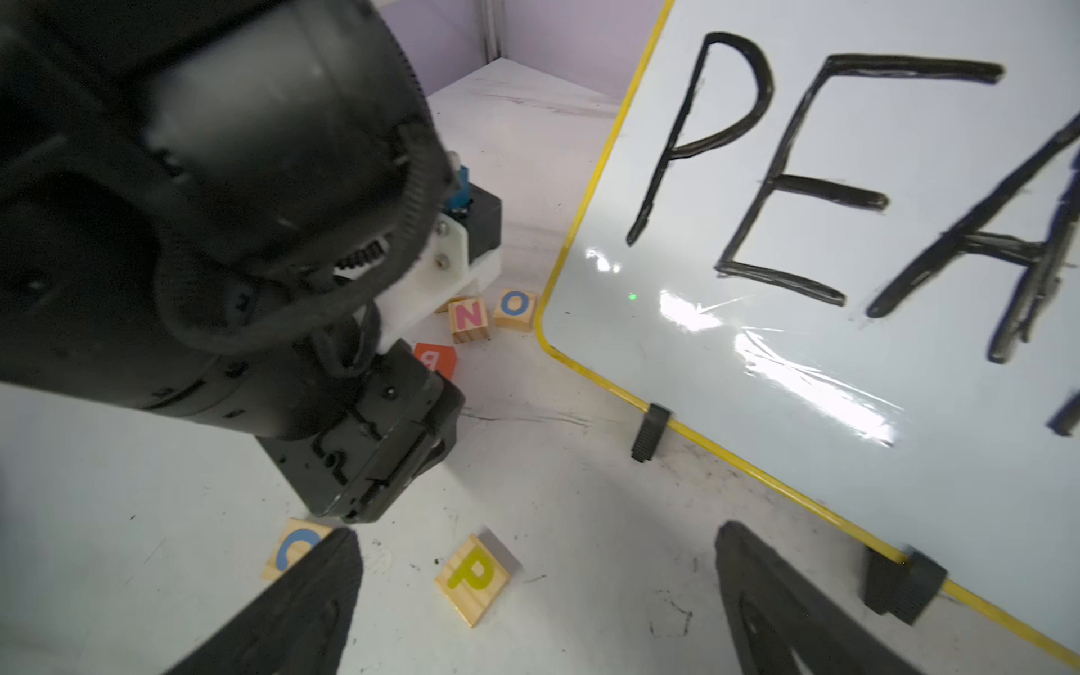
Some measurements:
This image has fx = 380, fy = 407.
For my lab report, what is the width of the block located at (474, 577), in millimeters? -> 31mm
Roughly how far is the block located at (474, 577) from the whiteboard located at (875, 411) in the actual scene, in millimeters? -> 228mm
